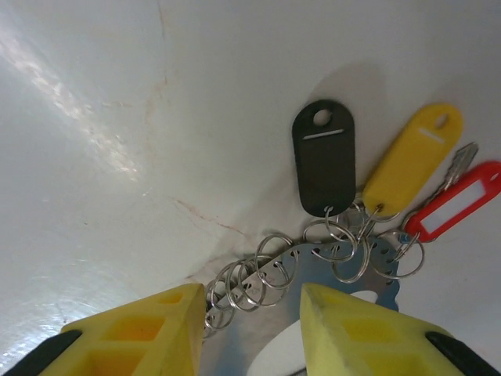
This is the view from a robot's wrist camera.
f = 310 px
If the yellow-tagged key seen at (434, 129) rolls and bumps the black-tagged key seen at (322, 127), does the black-tagged key seen at (322, 127) get pushed left or right as the camera sees it?
(1) left
(2) right
(1) left

Does the yellow-tagged key seen at (434, 129) appear somewhere other than right of the photo's centre?
(1) yes
(2) no
(2) no

Trimming the picture strip by strip from its top, does the red-tagged key seen at (479, 186) survive longer than the yellow-tagged key seen at (434, 129)?
(1) no
(2) yes
(2) yes

If the red-tagged key seen at (479, 186) started tipping sideways toward the black-tagged key seen at (322, 127), which side of the red-tagged key seen at (479, 186), right or left as the camera sees it, would need a brace?
(1) left
(2) right
(1) left

If someone blew on the red-tagged key seen at (479, 186) from the side facing the middle of the photo, which way would it drift in the image, right or left?
(1) right
(2) left
(1) right

If you crop this photo a little at a time from the top edge, which of the yellow-tagged key seen at (434, 129) or the red-tagged key seen at (479, 186) gets cut off first?
(1) the yellow-tagged key
(2) the red-tagged key
(1) the yellow-tagged key

